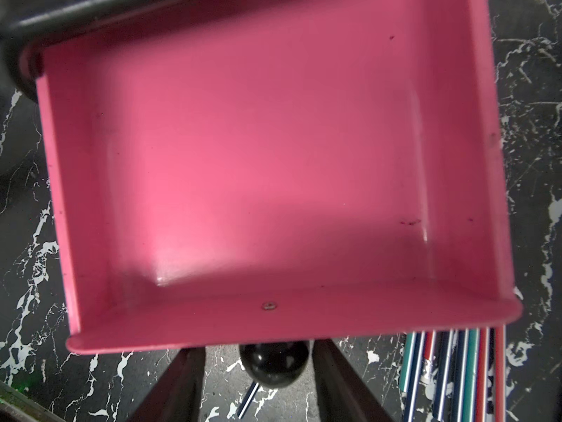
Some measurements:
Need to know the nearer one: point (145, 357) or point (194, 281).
point (194, 281)
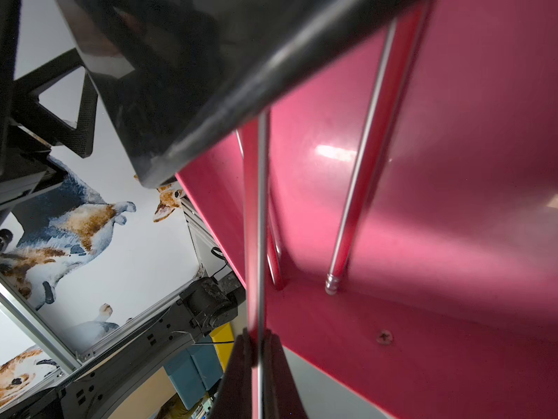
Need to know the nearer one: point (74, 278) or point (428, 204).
point (428, 204)
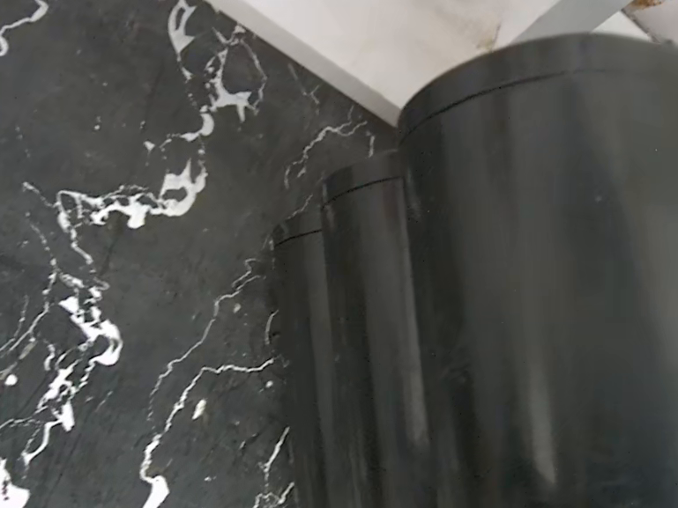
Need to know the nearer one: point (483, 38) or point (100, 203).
point (100, 203)
